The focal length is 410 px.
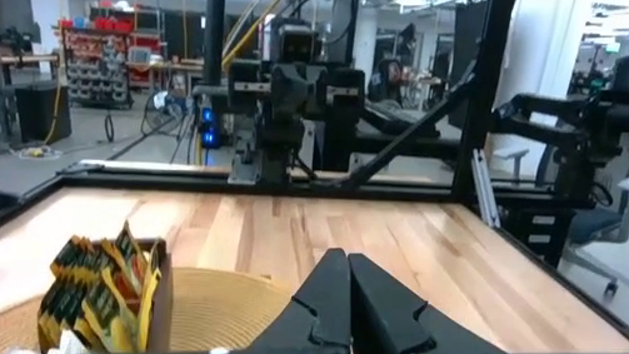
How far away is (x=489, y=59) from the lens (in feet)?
2.57

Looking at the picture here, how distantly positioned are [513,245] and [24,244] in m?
0.77

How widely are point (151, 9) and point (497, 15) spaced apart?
413.9 centimetres

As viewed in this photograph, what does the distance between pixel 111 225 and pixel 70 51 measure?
4273 millimetres

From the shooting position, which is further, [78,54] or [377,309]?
[78,54]

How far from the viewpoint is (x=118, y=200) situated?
2.499ft

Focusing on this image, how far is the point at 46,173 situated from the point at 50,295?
284.1 cm

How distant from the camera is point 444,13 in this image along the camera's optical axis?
4.22 metres

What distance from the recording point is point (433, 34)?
4.32m

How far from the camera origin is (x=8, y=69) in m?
3.63

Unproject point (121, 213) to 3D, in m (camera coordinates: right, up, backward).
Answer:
(-0.340, -0.064, -0.710)

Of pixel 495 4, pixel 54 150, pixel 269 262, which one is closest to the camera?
pixel 269 262

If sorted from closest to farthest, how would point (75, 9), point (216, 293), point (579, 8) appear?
point (216, 293)
point (579, 8)
point (75, 9)

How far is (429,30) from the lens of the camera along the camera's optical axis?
4.31 meters

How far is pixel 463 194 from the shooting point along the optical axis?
887mm

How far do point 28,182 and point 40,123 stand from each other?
1.33 meters

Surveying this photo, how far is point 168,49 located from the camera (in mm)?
4146

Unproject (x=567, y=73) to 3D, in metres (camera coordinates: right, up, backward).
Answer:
(2.426, 0.993, -3.910)

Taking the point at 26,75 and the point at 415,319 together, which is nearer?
the point at 415,319

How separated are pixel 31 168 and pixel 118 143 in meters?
0.72

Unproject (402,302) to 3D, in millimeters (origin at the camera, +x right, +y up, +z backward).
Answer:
(16, -24, -75)

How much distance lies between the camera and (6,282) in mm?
490
